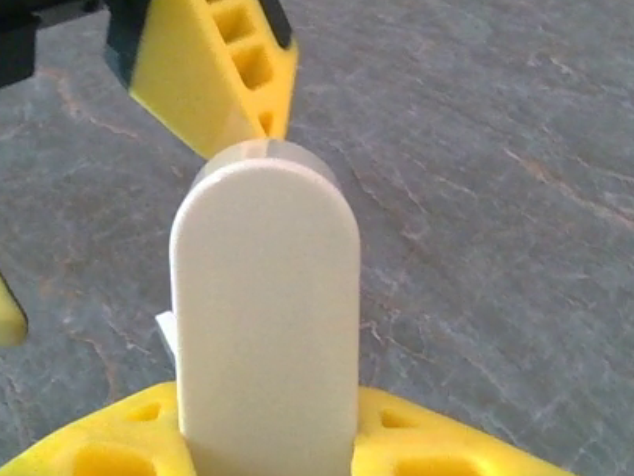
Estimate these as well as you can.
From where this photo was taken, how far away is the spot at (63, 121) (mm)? 430 mm, roughly.
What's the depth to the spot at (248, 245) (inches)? Roughly 2.7 in from the viewpoint.
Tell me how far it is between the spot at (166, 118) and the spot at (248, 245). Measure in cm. It's about 11.8 cm.
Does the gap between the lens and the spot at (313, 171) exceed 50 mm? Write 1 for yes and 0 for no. 1
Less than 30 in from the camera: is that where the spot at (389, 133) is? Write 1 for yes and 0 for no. 1
